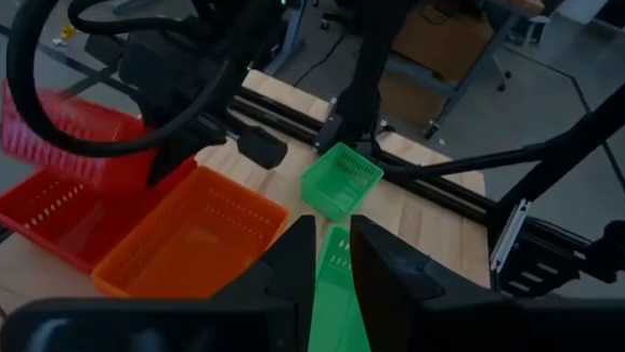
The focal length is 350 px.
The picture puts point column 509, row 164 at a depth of 2.2 feet.
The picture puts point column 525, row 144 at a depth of 9.6 feet.
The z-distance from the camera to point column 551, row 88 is 13.0 feet.
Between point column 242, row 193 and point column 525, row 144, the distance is 10.4 feet.
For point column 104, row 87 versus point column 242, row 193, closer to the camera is point column 242, row 193.
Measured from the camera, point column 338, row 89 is 8.7 feet away.
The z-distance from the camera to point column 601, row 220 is 8.4 feet.
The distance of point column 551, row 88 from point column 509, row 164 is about 13.6 feet.
